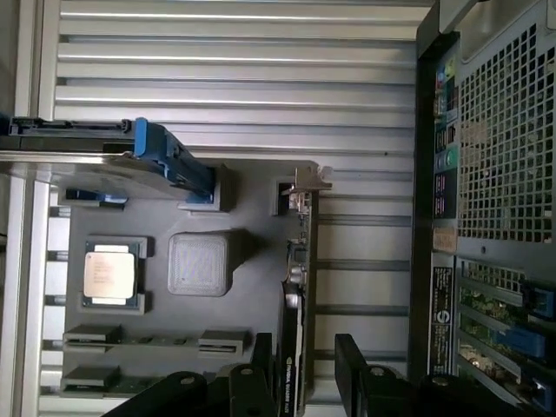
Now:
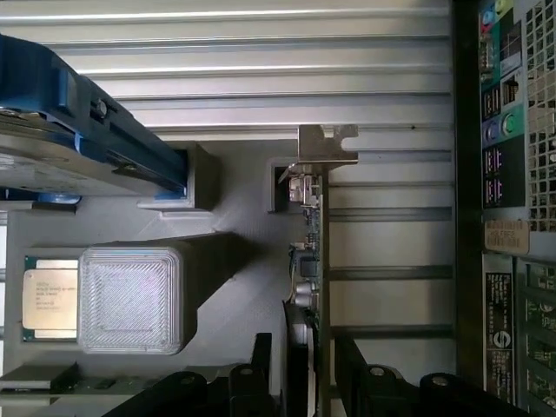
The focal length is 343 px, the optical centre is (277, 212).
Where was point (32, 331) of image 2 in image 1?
[90, 298]
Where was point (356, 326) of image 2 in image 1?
[336, 305]
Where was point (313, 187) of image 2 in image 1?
[305, 200]
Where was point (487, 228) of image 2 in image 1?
[435, 233]
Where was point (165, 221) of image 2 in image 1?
[194, 219]
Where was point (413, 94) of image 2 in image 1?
[387, 128]
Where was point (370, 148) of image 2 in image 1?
[352, 169]
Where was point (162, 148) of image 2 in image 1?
[201, 168]
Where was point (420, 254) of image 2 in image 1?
[386, 251]
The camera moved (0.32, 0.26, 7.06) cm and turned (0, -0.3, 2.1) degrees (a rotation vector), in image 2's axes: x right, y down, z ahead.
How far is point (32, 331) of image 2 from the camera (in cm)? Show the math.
Same point in image 1: (90, 298)
Lens distortion: small
Without the rotation = (90, 298) rotated by (0, 0.3, -2.1) degrees = (96, 305)
Shift in x = 96 - 32 = 64 px
Pixels from centre = 96 - 277 = -181 px
Depth = (focal length × move right - pixels from centre × move ahead) / shift = (343 × 0.32 - (-181) × 7.06) / 64 = (109.76 - (-1277.86)) / 64 = 1387.62 / 64 = 21.7 cm
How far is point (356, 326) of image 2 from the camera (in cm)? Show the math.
Same point in image 1: (336, 305)
Lens distortion: small
Without the rotation = (336, 305) rotated by (0, 0.3, -2.1) degrees = (341, 303)
Shift in y = 303 - 326 = -23 px
Pixels from centre = 303 - 212 = 91 px
Depth = (focal length × move down - pixels from centre × move ahead) / shift = (343 × 0.26 - 91 × 7.06) / (-23) = (89.18 - 642.46) / (-23) = -553.28 / (-23) = 24.1 cm
